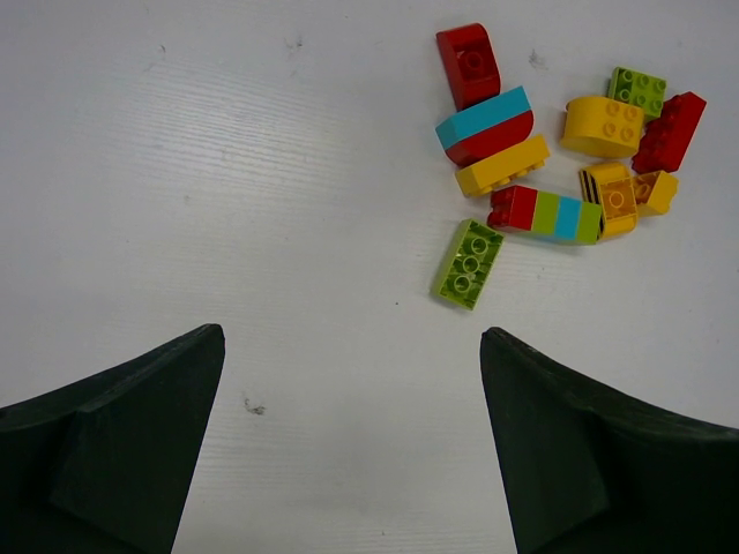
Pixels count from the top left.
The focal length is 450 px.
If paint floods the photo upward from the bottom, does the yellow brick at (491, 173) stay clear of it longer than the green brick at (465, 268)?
Yes
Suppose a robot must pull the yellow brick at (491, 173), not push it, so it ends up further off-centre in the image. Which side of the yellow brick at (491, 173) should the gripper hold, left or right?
Right
